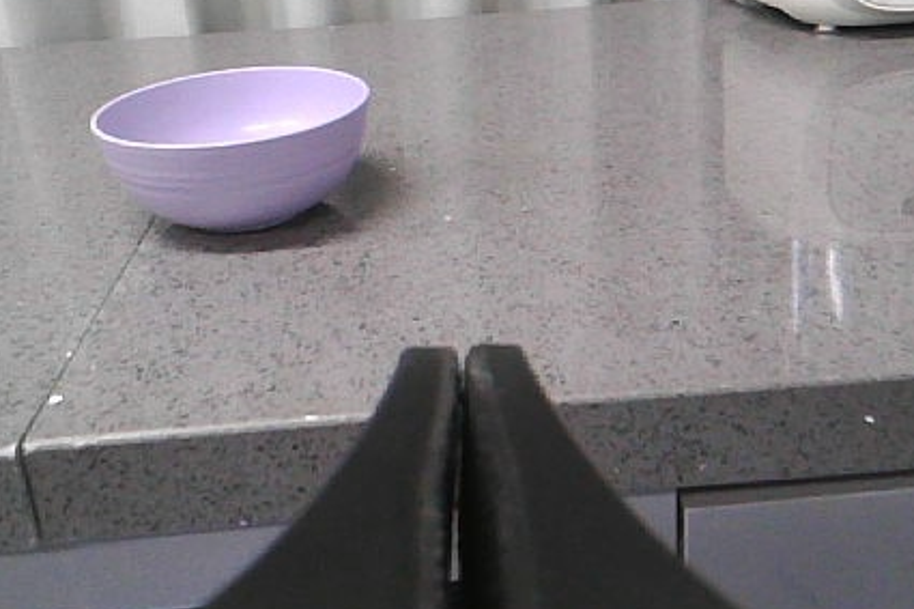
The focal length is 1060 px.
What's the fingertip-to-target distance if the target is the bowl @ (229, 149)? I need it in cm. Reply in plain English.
roughly 36.6 cm
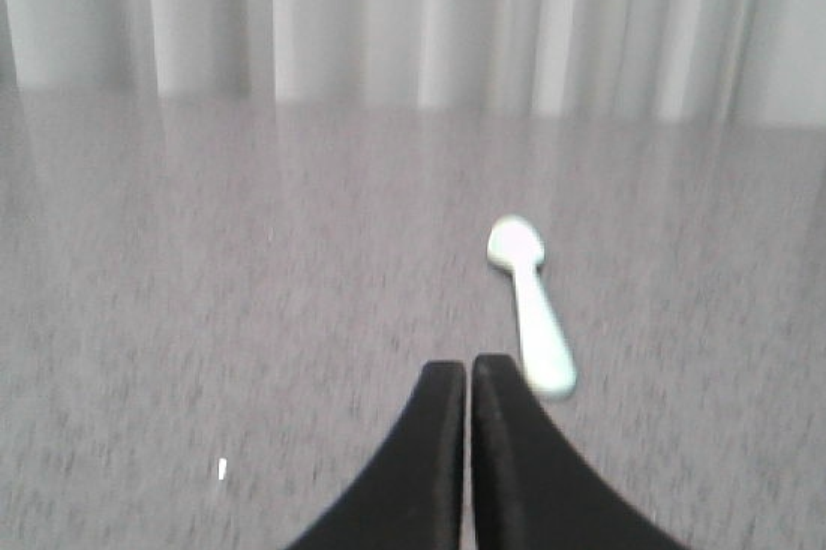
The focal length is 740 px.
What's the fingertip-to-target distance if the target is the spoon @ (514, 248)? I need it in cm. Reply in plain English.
roughly 31.7 cm
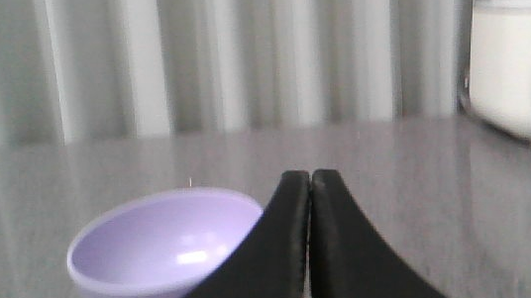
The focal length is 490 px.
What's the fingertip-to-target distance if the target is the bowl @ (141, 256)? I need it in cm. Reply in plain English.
roughly 31.6 cm
